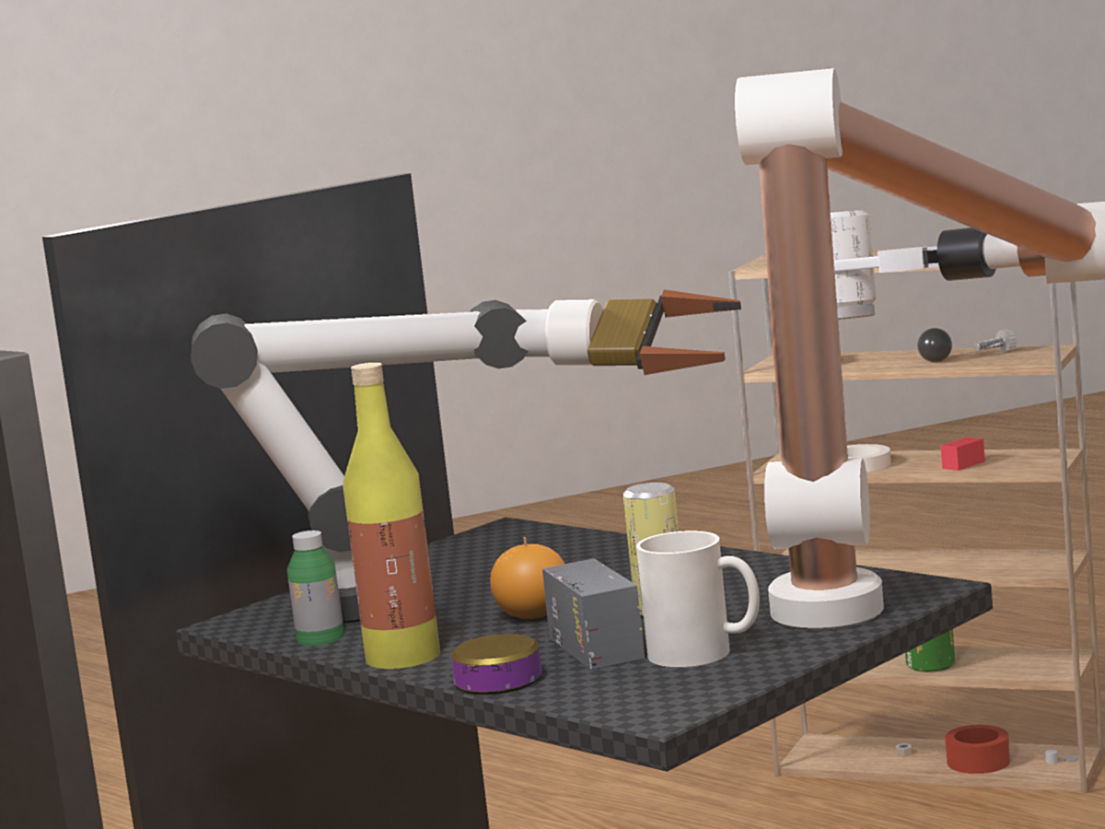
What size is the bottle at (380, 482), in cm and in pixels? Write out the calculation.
True size ≈ 30.5 cm
Edges: (366, 364), (404, 666)
Size in pixels = √((404 - 366)² + (666 - 364)²) = 304 px
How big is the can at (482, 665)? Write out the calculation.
True size ≈ 8.4 cm
Edges: (452, 669), (540, 659)
Size in pixels = √((540 - 452)² + (669 - 659)²) = 89 px
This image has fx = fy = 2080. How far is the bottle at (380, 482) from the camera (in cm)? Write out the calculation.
Depth = focal length × true size / size in pixels = 2080 × 30.5 / 304 = 208.7 cm
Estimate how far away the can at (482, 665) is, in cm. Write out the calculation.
Depth = focal length × true size / size in pixels = 2080 × 8.4 / 89 = 196.3 cm
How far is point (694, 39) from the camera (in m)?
5.83
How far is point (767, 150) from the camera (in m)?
2.02
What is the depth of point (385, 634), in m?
2.08
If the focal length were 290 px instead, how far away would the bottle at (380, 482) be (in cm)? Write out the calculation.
Depth = focal length × true size / size in pixels = 290 × 30.5 / 304 = 29.1 cm
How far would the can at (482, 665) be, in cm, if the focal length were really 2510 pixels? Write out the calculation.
Depth = focal length × true size / size in pixels = 2510 × 8.4 / 89 = 236.9 cm
